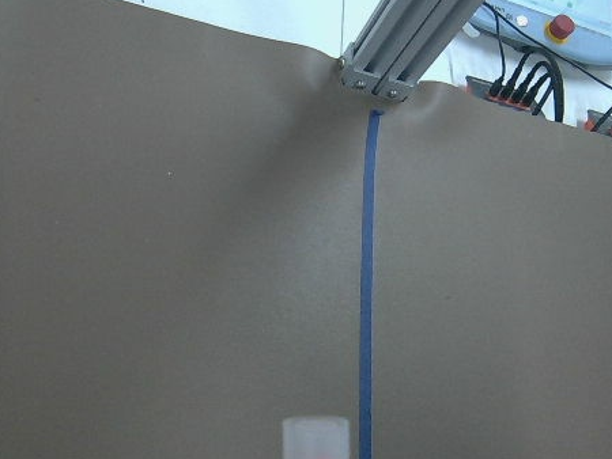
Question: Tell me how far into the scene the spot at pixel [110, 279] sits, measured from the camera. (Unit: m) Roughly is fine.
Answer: 0.44 m.

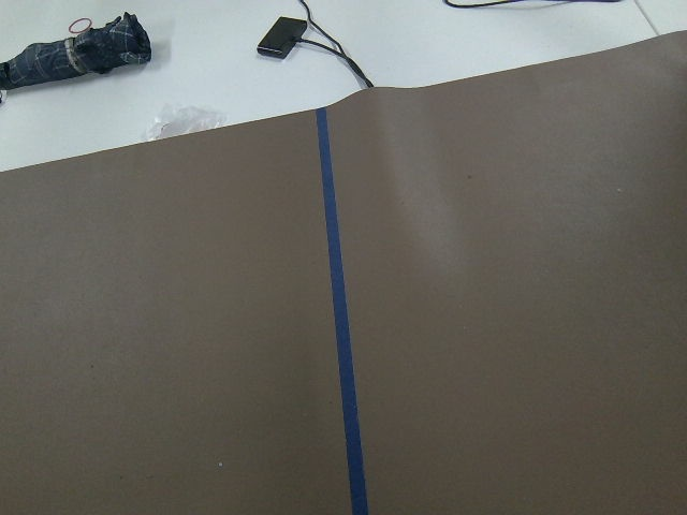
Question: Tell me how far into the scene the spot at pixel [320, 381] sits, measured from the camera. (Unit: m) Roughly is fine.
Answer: 0.35 m.

